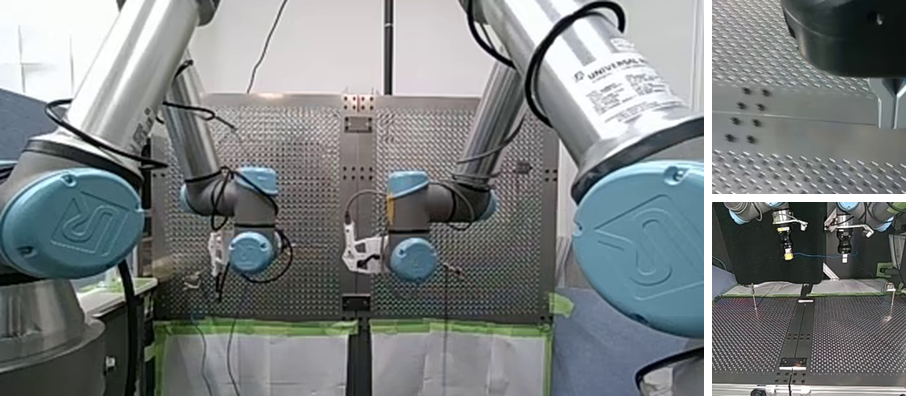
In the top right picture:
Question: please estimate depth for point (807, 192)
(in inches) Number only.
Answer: 18.2

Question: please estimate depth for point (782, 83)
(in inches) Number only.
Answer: 23.5

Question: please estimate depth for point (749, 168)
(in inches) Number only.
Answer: 19.4

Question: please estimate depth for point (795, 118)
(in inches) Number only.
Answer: 21.5

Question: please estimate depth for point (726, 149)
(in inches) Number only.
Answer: 20.4

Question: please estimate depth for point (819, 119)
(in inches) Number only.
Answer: 21.3

